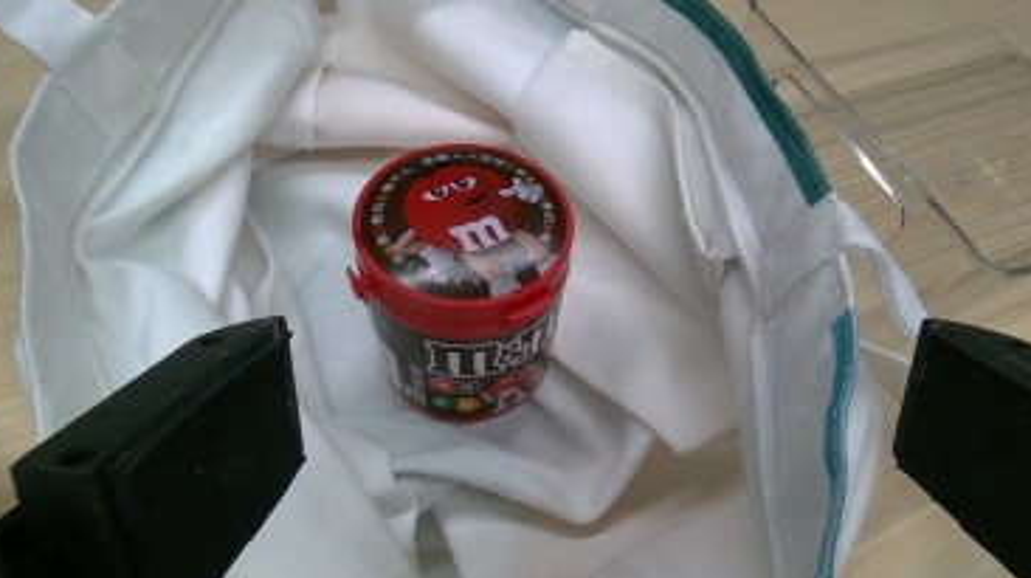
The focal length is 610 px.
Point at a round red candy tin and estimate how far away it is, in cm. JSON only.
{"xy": [460, 218], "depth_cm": 17.5}
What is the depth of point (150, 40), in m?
0.20
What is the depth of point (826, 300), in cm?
15.1
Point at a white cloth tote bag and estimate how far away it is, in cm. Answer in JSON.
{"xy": [609, 531], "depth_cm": 21.1}
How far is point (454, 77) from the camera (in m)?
0.27
